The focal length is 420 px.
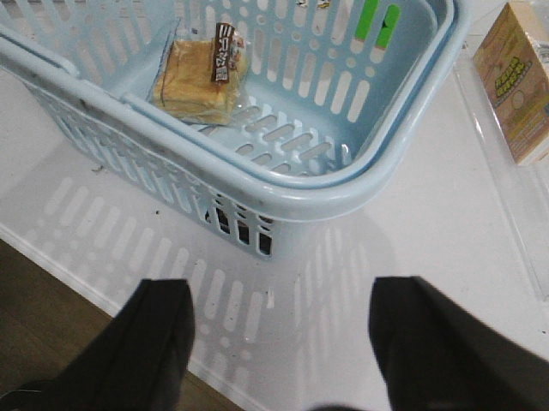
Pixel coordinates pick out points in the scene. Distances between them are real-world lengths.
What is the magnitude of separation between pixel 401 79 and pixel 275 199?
190 mm

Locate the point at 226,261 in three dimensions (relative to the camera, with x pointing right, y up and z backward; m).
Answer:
(-0.041, -0.059, -0.377)

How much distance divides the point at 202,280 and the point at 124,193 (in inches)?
4.50

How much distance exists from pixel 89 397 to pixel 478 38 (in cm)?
56.1

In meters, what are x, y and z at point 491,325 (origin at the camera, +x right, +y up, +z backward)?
(0.189, -0.112, -0.367)

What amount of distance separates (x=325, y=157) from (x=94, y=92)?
0.256 m

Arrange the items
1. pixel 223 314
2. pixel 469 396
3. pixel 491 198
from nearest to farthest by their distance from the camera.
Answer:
pixel 469 396
pixel 223 314
pixel 491 198

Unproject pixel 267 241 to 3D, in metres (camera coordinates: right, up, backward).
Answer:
(-0.004, -0.037, -0.341)

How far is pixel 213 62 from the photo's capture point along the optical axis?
40.1 centimetres

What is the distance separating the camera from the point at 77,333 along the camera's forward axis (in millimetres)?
1064

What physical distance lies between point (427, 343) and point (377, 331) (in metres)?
0.021

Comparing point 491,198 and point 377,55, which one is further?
point 491,198

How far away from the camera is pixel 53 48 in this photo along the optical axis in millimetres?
357

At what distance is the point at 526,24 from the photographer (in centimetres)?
43.0

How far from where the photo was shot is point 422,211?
0.417 meters

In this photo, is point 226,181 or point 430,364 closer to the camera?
point 430,364

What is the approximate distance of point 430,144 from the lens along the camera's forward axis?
1.503 ft

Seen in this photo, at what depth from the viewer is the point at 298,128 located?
17.53 inches

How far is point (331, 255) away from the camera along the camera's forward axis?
387 millimetres

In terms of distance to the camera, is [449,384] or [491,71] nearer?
[449,384]

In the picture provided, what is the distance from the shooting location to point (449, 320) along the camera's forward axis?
8.6cm

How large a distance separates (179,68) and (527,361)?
39.6cm

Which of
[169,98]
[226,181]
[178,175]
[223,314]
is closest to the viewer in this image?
[226,181]
